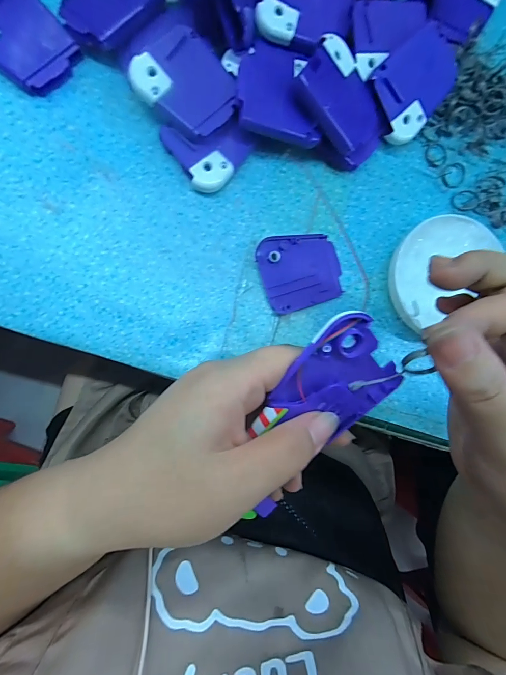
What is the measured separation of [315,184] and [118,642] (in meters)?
0.299

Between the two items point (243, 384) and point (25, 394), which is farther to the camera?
point (25, 394)

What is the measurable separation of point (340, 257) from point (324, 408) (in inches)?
5.28

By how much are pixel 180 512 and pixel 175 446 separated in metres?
0.025

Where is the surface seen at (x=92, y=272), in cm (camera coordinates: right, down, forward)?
(-10.7, -4.4, 22.2)

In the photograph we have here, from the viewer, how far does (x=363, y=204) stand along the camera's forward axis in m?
0.254

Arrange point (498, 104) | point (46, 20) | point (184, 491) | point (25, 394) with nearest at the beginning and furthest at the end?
1. point (184, 491)
2. point (46, 20)
3. point (498, 104)
4. point (25, 394)

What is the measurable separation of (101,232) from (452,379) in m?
0.221

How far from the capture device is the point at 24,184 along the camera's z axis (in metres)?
0.217

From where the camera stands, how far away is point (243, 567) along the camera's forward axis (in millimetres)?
215

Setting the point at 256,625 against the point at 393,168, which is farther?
the point at 393,168

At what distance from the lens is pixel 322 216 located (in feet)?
0.811

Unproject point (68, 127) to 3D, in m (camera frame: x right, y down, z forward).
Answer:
(-0.123, -0.140, 0.222)

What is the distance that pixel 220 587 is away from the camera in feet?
0.664

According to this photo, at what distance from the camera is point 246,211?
239 mm

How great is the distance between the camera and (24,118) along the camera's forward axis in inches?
8.59

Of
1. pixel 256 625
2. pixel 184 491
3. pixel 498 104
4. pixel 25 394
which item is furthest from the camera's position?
pixel 25 394

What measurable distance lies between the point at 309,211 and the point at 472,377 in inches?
6.55

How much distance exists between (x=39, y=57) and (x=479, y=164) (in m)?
0.324

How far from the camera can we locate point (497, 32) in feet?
0.856

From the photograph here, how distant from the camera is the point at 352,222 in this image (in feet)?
0.826

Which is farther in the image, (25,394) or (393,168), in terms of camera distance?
(25,394)

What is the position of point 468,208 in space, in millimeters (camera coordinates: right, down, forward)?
(170, -102, 262)
